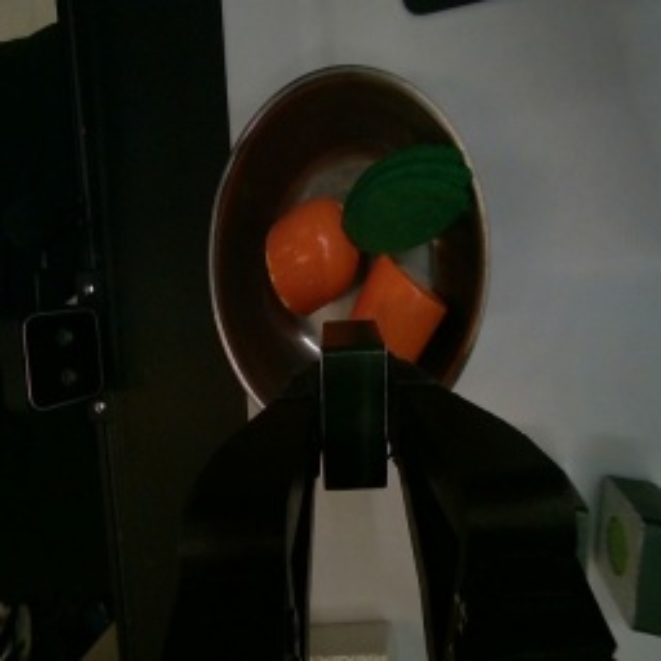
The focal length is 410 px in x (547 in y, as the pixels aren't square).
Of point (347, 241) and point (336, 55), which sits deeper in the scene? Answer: point (336, 55)
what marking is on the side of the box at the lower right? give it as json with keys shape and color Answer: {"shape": "oval", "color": "green"}
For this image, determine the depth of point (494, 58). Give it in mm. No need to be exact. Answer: 209
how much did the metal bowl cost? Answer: can't tell from a photo
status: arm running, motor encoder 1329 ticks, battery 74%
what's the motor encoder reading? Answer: 1329 ticks
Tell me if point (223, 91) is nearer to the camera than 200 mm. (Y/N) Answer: N
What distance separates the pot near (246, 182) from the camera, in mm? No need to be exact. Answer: 198
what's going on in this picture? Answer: a dark gripper is reaching over a shiny metal bowl that holds two orange pieces and a green oval one, on a pale surface.
